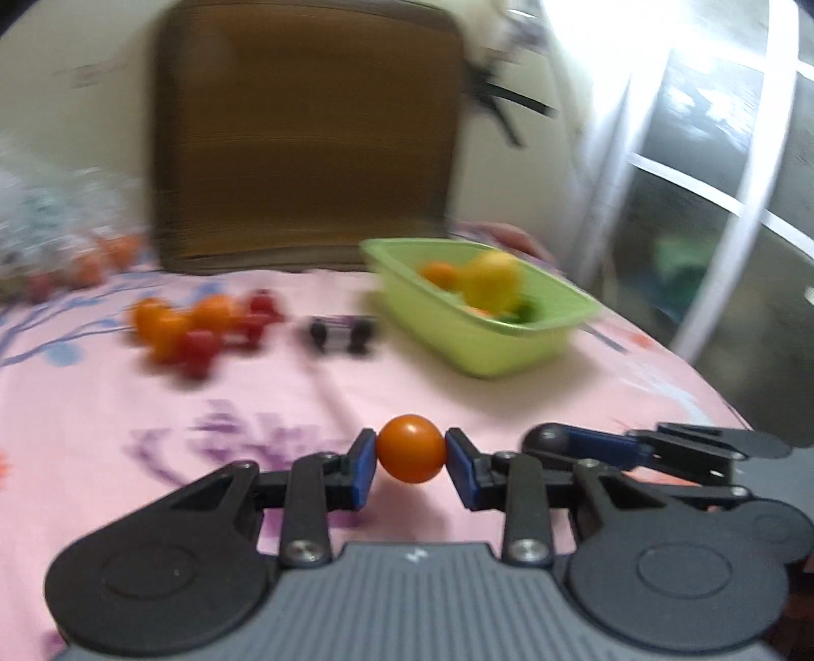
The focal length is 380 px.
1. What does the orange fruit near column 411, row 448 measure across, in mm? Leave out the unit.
27
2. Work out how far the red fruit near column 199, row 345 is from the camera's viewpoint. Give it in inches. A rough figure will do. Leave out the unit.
8
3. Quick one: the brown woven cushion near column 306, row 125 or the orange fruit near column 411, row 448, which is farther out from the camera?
brown woven cushion
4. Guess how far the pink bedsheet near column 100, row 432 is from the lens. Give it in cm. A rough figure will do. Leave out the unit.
14
